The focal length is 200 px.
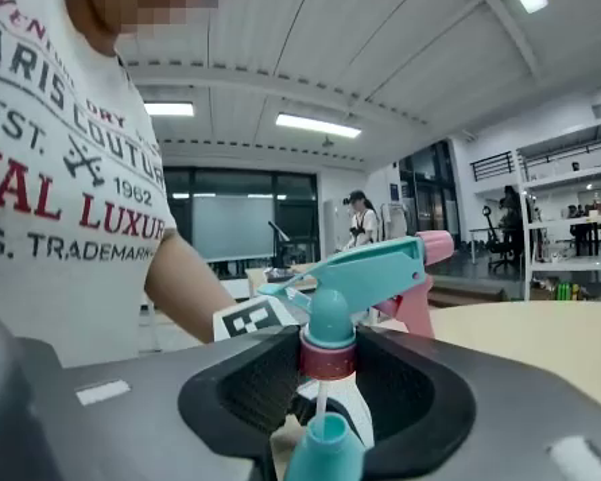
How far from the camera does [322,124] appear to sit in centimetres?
231.4

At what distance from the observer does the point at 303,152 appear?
3.96 metres

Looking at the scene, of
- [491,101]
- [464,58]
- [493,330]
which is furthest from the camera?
[491,101]

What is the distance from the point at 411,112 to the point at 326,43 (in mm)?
1750

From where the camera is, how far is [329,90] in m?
2.12

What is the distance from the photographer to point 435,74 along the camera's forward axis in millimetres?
1602

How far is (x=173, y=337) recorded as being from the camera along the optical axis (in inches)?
86.71

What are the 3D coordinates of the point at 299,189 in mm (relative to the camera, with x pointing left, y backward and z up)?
(27, -4358, 1116)

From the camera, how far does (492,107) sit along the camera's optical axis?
5.422 ft

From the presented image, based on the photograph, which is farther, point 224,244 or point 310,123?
point 224,244

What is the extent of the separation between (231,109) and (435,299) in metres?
3.90

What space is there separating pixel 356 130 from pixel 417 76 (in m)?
1.03

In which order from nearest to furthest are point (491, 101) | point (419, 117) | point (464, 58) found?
point (464, 58) → point (491, 101) → point (419, 117)

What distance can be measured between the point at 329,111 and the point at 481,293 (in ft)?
10.63

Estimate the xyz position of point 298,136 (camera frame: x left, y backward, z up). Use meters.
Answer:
(0.068, -3.289, 1.803)

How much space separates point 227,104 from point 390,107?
2266mm

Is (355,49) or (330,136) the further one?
(330,136)

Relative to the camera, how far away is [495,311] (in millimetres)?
440

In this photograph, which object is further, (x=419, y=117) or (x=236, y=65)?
(x=419, y=117)

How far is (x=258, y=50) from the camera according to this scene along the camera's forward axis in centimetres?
151.6

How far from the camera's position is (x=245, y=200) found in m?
4.00

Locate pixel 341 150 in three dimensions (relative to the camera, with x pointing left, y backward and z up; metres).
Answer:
(-0.810, -3.826, 1.839)

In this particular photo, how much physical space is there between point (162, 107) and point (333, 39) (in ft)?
6.33
